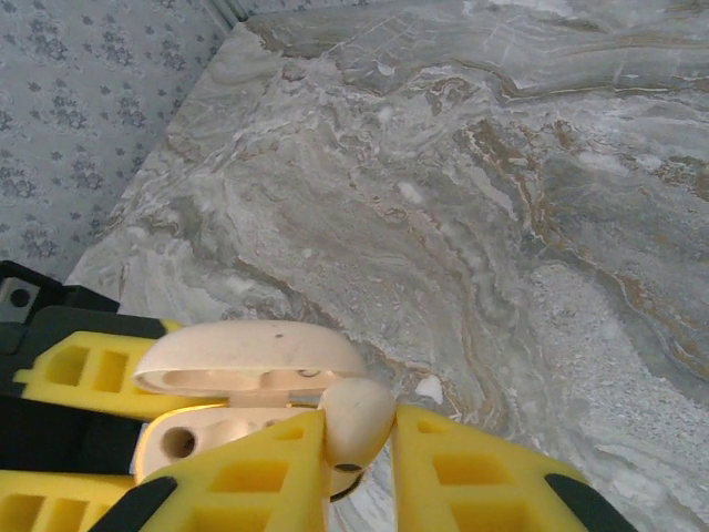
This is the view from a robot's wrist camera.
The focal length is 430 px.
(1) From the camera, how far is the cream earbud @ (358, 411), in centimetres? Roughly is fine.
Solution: 8
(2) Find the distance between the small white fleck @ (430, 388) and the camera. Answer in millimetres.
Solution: 317
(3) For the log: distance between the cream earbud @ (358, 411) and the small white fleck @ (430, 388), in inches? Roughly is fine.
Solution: 10
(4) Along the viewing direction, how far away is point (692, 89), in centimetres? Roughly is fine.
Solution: 33
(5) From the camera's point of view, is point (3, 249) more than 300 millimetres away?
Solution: Yes.
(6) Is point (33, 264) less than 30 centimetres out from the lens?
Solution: No.
